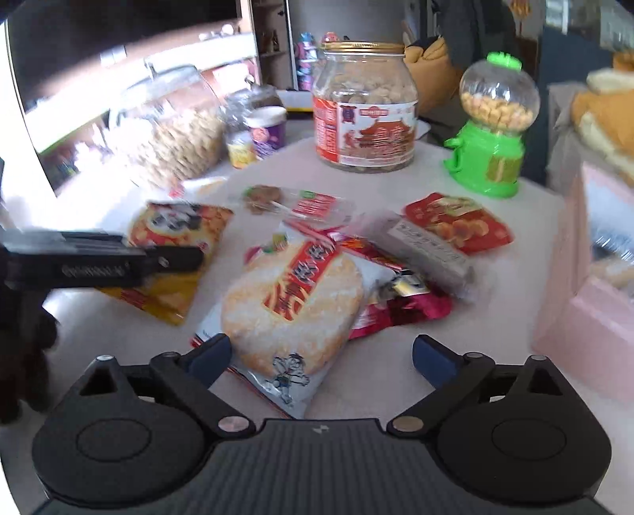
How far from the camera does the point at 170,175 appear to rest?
0.534 metres

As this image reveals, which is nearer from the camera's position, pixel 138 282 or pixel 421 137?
pixel 138 282

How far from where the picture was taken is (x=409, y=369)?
14.7cm

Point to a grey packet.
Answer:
(423,246)

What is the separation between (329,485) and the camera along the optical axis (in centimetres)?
4.0

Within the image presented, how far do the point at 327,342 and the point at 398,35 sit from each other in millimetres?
4736

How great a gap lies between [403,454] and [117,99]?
70.4cm

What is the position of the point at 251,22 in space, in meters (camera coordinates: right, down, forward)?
(-0.523, -1.831, 1.612)

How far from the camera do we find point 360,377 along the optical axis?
14.7 cm

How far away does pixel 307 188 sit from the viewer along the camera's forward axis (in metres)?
0.284

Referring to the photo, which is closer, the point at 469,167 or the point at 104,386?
the point at 104,386

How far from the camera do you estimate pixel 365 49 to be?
224 millimetres

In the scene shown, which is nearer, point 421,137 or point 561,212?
point 561,212

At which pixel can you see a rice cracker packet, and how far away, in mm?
(293, 305), 127 mm

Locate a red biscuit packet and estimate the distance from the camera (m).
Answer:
(456, 221), 0.208 m

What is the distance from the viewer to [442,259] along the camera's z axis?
17.1 centimetres

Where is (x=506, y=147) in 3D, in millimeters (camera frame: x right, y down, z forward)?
(182, -116, 231)

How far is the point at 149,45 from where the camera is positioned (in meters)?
1.222

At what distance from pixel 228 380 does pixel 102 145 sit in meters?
1.923

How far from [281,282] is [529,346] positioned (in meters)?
0.153
